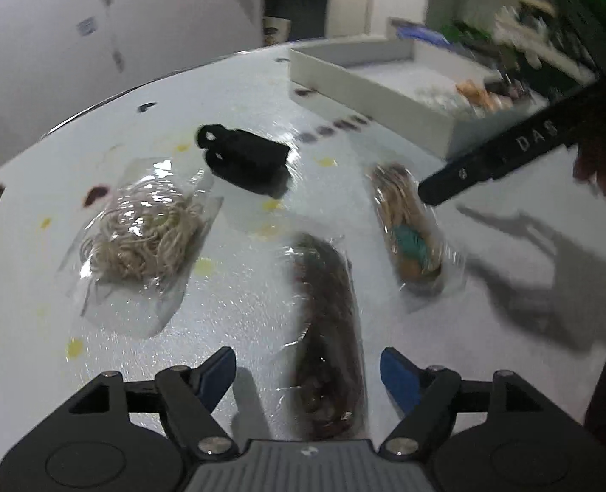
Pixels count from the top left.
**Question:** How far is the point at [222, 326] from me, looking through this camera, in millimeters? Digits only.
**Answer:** 178

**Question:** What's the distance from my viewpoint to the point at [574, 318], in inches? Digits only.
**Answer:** 7.1

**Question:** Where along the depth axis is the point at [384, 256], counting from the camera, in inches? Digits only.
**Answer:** 8.5

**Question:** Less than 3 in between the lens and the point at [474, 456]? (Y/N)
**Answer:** Y.

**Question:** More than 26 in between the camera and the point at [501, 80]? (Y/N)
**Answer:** N.

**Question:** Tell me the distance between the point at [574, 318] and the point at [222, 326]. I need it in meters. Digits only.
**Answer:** 0.269

